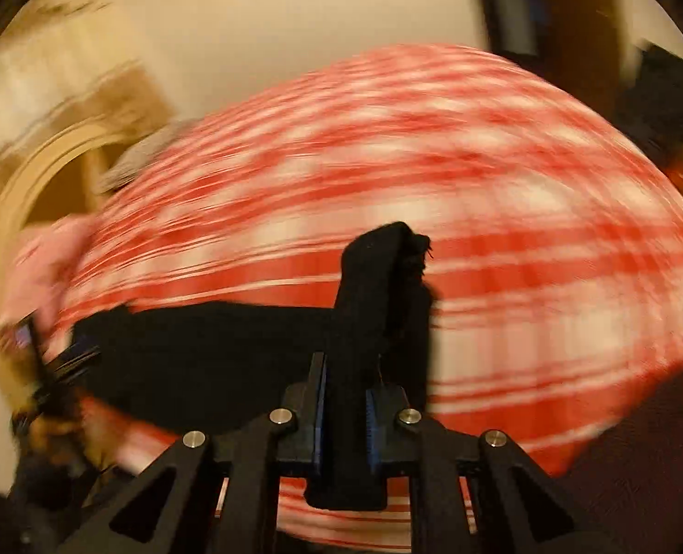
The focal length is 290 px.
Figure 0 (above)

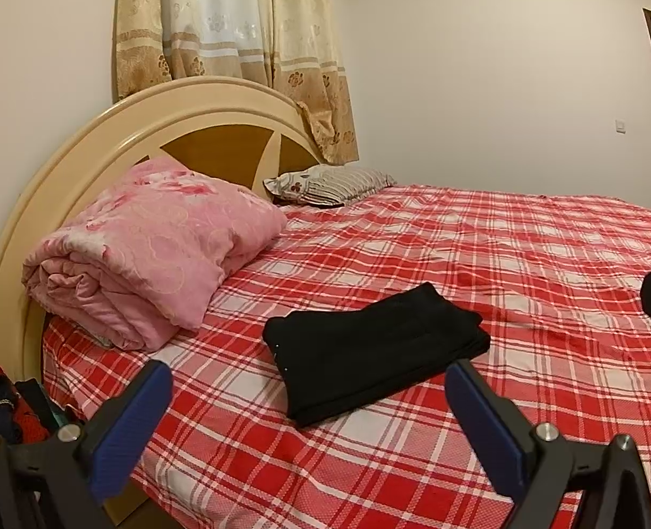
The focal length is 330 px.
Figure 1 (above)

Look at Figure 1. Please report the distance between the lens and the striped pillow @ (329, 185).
124.1 cm.
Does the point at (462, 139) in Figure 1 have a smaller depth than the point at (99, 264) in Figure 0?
Nope.
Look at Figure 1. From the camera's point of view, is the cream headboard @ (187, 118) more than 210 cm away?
Nope.
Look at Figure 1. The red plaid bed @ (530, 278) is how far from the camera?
56.4 cm.
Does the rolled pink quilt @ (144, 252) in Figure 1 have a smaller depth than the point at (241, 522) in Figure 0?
Nope.
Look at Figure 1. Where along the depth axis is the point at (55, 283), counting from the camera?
43.1 cm.
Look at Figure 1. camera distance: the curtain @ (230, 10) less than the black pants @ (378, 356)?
Nope.
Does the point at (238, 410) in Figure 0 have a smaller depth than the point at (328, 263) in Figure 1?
Yep.
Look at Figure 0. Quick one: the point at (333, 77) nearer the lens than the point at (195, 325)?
Nope.
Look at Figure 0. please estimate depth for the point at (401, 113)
48.3 cm.
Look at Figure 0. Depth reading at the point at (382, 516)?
14.7 cm.
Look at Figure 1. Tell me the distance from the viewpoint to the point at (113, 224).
45.7 cm.
